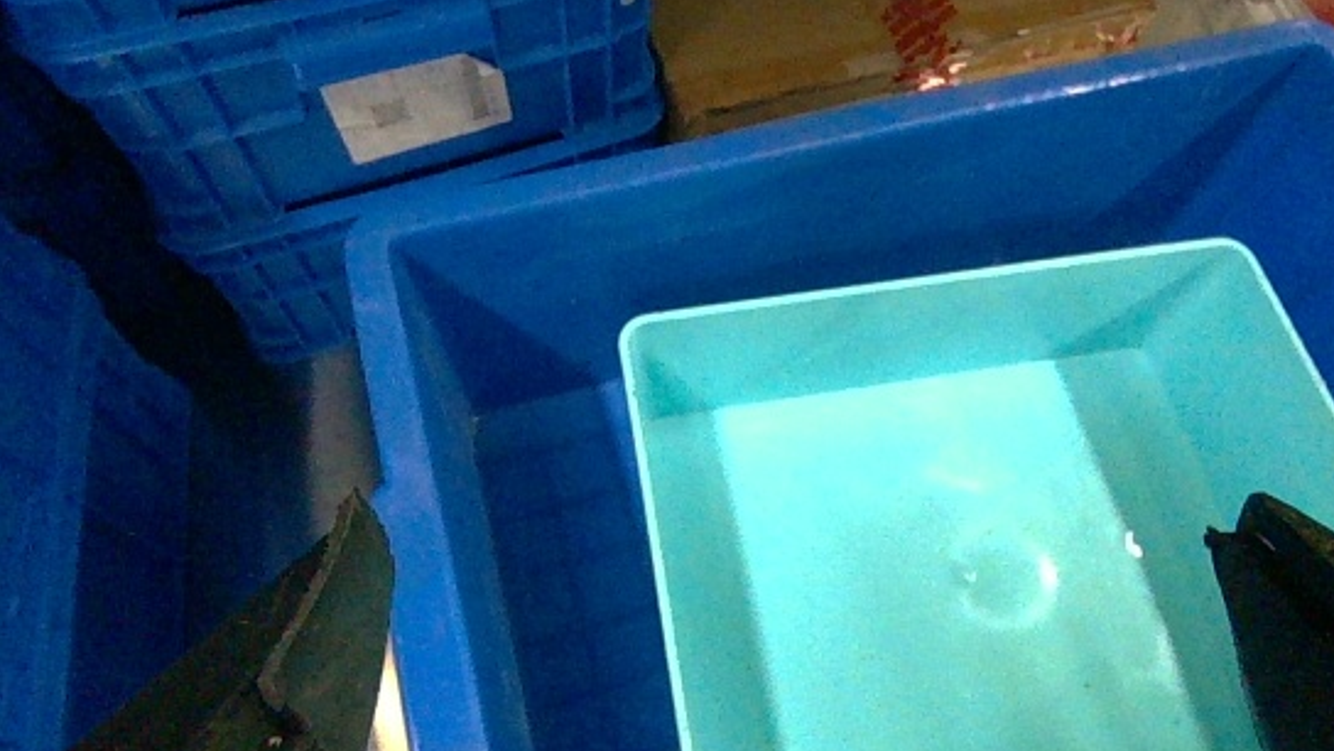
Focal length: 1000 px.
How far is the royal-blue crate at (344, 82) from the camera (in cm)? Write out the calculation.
Real size ≈ 28.5 cm
Edge pixels: (118, 143), (649, 2)
Apparent size = sqrt((649 - 118)^2 + (143 - 2)^2) = 549 px
Distance from the camera = focal length * real size / apparent size = 1000 * 28.5 / 549 = 51.9 cm
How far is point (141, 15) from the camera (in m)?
0.447
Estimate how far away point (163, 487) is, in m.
0.649
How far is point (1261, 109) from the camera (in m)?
0.515
